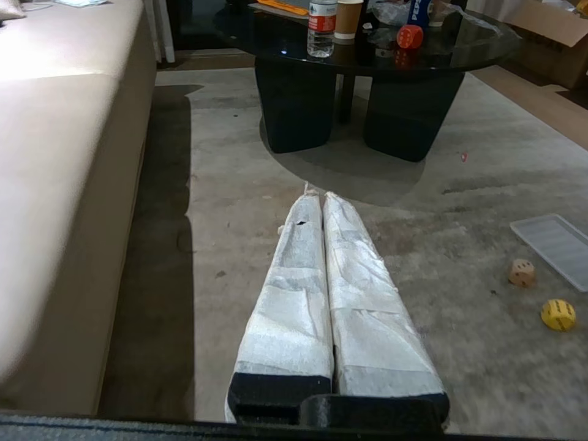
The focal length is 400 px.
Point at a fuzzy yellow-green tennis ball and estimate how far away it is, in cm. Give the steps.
Pixel: (558, 314)
Edge pixels: (558, 299), (558, 330)
Apparent size = 330 - 299 = 31 px
Actual size ≈ 6.9 cm
Depth = focal length * actual size / apparent size = 400 * 6.9 / 31 = 89.0 cm
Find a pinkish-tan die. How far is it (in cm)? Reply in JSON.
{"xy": [523, 270], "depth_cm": 97.8}
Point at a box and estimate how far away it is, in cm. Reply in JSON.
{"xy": [561, 35], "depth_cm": 198.1}
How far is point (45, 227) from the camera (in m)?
0.50
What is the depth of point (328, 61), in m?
0.97
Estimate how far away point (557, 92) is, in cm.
201.2
